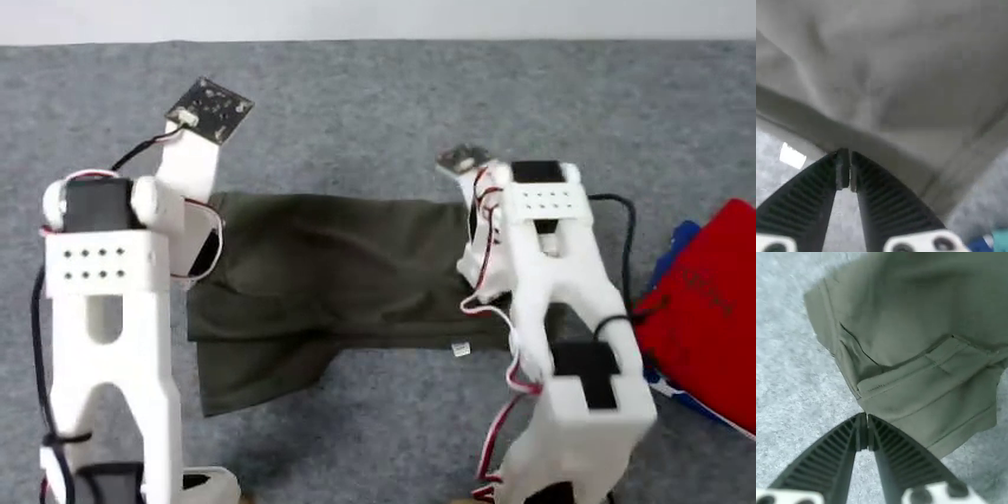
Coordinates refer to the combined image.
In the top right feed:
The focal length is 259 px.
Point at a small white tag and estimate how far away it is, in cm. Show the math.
Position in the image: (793, 156)
Endpoints: (780, 150), (802, 164)
Size in the image = sqrt((802 - 780)^2 + (164 - 150)^2) = 26 px
Actual size: about 1.7 cm
Depth = focal length * actual size / size in the image = 259 * 1.7 / 26 = 16.9 cm
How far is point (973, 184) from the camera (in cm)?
15.5
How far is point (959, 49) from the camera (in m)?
0.120
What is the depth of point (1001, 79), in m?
0.126
